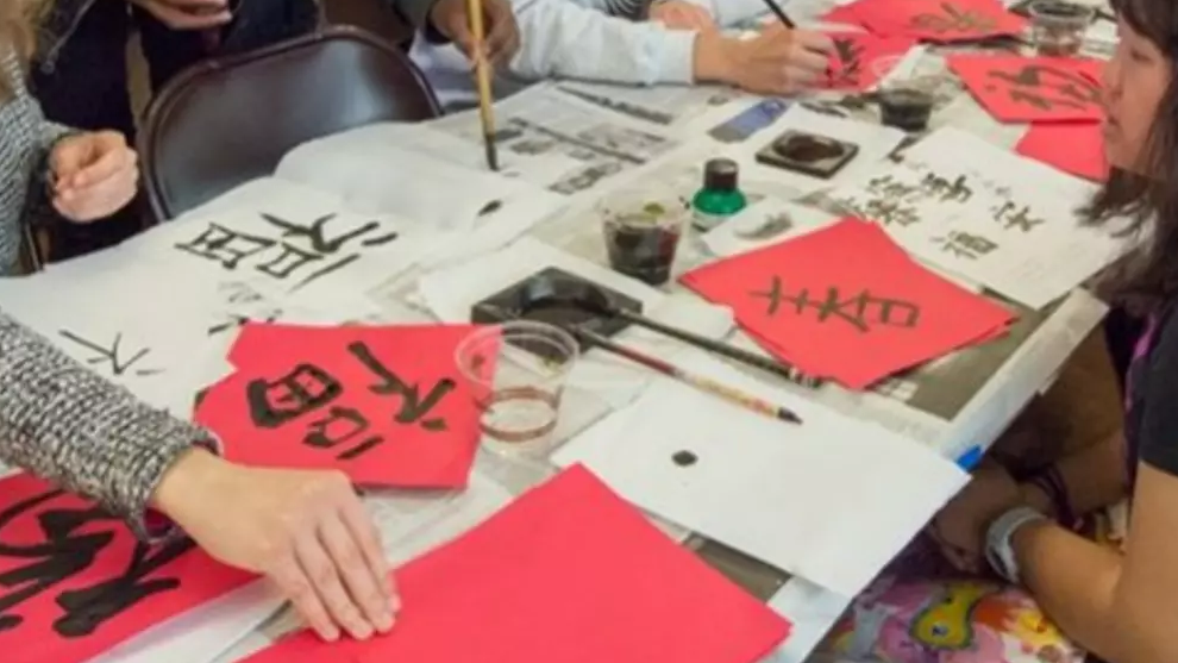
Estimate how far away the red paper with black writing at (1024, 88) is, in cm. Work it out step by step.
Edges: (949, 69), (1103, 69)
Actual size across the view ≈ 20.8 cm
Size in the image = 1103 − 949 = 154 px
Focal length ≈ 1520 px
Depth = focal length × actual size ÷ size in the image = 1520 × 20.8 ÷ 154 = 205.3 cm
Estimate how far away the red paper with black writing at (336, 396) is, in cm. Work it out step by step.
Edges: (193, 409), (479, 413)
Actual size across the view ≈ 22.9 cm
Size in the image = √((479 − 193)² + (413 − 409)²) = 286 px
Depth = focal length × actual size ÷ size in the image = 1520 × 22.9 ÷ 286 = 121.7 cm
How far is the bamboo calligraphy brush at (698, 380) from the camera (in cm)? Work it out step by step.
Edges: (572, 332), (803, 422)
Actual size across the view ≈ 20.8 cm
Size in the image = √((803 − 572)² + (422 − 332)²) = 248 px
Depth = focal length × actual size ÷ size in the image = 1520 × 20.8 ÷ 248 = 127.5 cm
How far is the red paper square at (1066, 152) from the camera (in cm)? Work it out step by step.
Edges: (1016, 145), (1105, 154)
Actual size across the view ≈ 11.0 cm
Size in the image = √((1105 − 1016)² + (154 − 145)²) = 89 px
Depth = focal length × actual size ÷ size in the image = 1520 × 11.0 ÷ 89 = 187.9 cm
